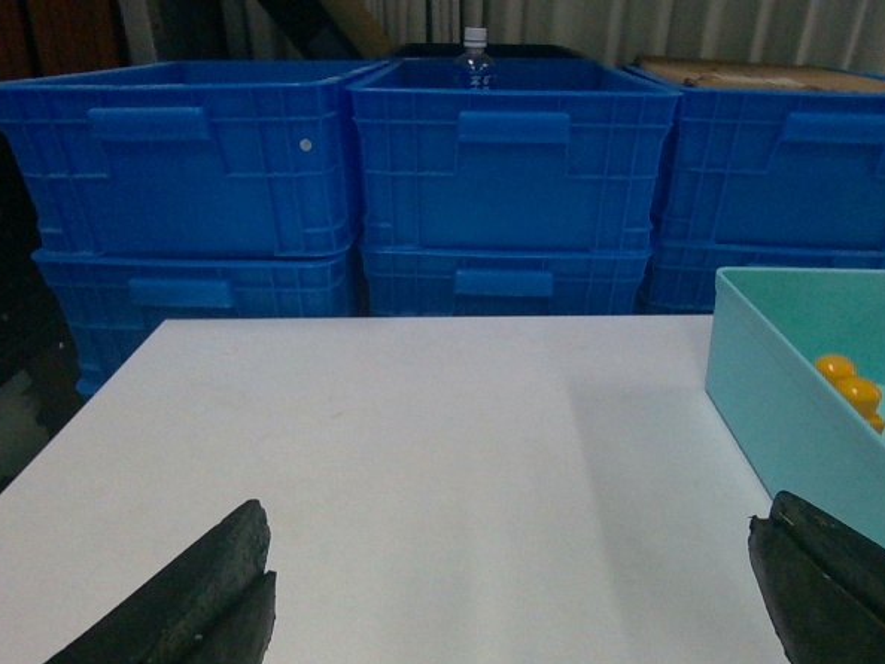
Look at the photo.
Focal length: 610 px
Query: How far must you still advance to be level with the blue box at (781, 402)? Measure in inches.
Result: 9.2in along the approach axis.
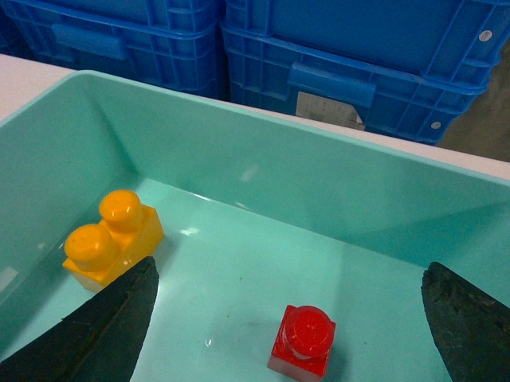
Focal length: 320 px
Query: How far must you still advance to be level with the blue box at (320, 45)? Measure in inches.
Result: 13.1in along the approach axis.
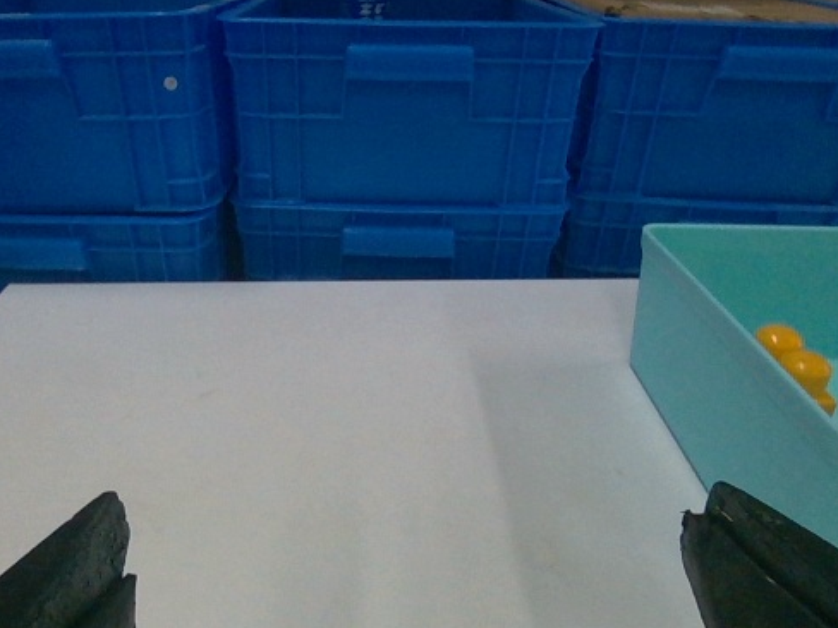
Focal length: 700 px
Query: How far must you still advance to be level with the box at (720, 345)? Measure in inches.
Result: 9.4in along the approach axis.
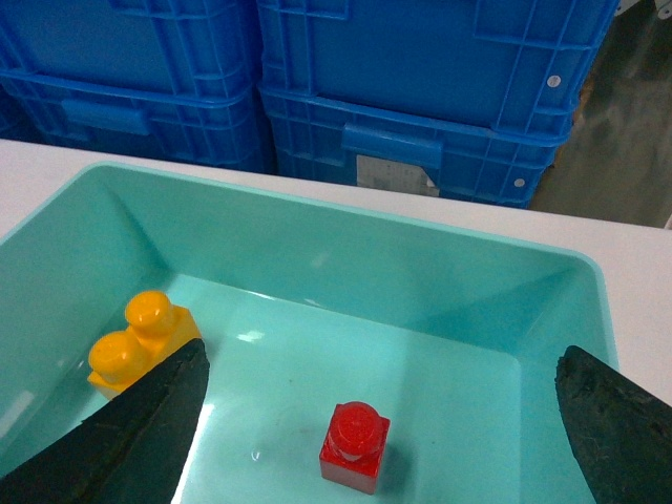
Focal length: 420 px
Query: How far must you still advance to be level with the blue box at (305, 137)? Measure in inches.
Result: 15.8in along the approach axis.
